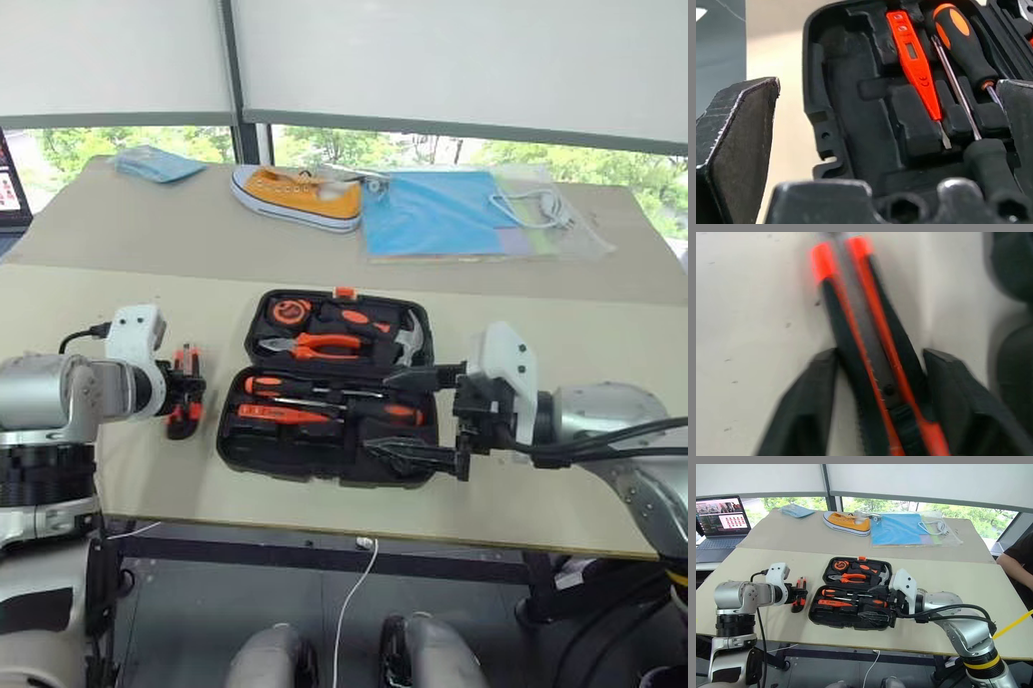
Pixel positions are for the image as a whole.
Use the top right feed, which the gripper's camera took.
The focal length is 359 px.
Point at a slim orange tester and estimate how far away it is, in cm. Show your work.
Pixel: (910, 57)
Edge pixels: (910, 83), (932, 76)
Apparent span = sqrt((932 - 910)^2 + (83 - 76)^2) = 23 px
Physical span: about 1.6 cm
Depth = focal length * physical span / apparent span = 359 * 1.6 / 23 = 25.0 cm
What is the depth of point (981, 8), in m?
0.280
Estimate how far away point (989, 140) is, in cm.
20.3
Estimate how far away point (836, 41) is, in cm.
28.7
